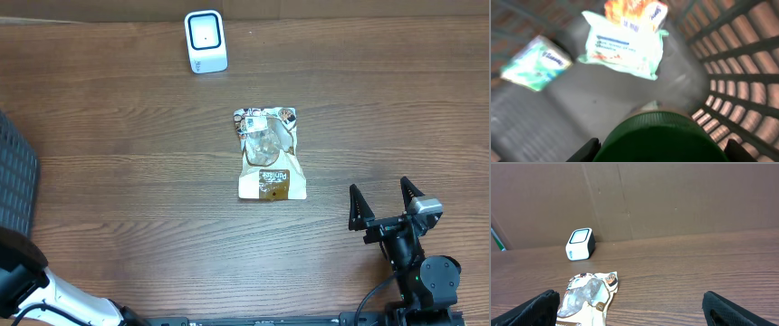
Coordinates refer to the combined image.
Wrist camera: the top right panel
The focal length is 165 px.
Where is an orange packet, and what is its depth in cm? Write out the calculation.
Position in the image: (635, 12)
Edges: (606, 16), (665, 16)
Size in pixels = 665 − 606 = 59 px
Real size ≈ 8.4 cm
Distance from the camera = focal length × real size / size in pixels = 165 × 8.4 / 59 = 23.5 cm
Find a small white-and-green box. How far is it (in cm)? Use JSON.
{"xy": [536, 64], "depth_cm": 22.2}
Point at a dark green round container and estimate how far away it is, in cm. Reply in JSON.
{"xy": [660, 147], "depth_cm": 6.9}
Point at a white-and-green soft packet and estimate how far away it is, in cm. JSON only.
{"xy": [625, 48], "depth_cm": 24.0}
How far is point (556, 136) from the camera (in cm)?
28.3
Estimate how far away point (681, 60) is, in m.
0.27
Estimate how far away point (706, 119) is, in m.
0.24
